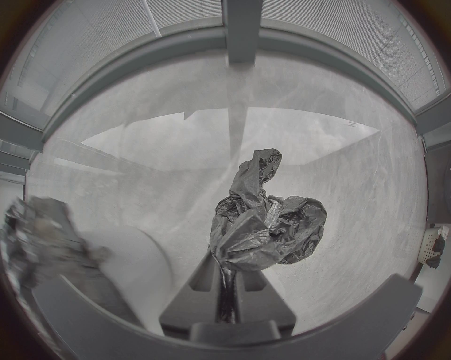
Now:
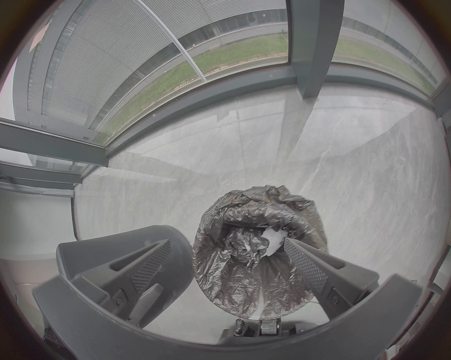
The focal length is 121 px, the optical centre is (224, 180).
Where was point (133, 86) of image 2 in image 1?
out of view
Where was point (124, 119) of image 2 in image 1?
out of view
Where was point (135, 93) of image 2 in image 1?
out of view
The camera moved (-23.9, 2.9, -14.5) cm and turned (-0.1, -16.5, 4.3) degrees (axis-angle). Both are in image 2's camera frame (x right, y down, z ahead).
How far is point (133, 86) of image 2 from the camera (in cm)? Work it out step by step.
Match in image 1: out of view, so can't triangulate
Estimated depth ≈ 34.3 cm
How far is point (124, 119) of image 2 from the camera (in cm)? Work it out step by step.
Match in image 1: out of view, so can't triangulate
Estimated depth ≈ 51.6 cm
